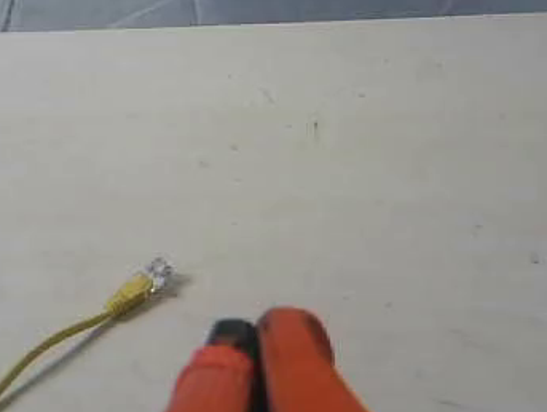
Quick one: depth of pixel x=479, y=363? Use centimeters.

35.4 centimeters

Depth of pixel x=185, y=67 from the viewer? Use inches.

24.9 inches

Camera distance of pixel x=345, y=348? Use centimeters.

36.8 centimeters

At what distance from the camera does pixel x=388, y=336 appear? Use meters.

0.372 meters

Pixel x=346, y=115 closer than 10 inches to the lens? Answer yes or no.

no

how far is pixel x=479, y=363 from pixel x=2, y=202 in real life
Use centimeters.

30.7 centimeters

